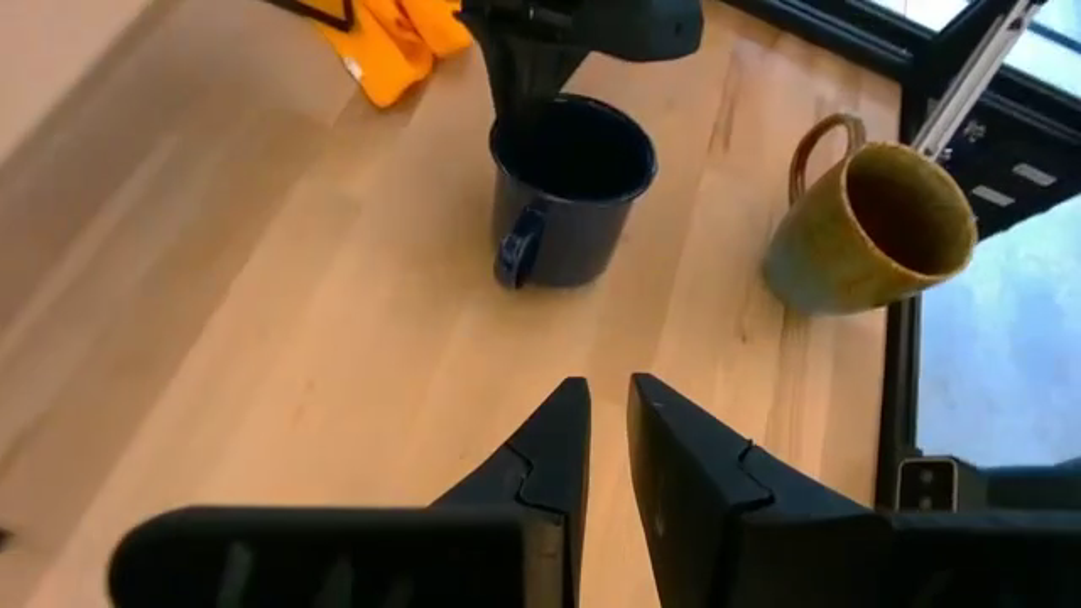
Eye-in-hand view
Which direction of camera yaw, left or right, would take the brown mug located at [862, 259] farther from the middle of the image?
left
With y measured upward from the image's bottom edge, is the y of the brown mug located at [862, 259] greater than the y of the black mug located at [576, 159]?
no
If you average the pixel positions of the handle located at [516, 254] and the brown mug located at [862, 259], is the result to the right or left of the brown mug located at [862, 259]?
left
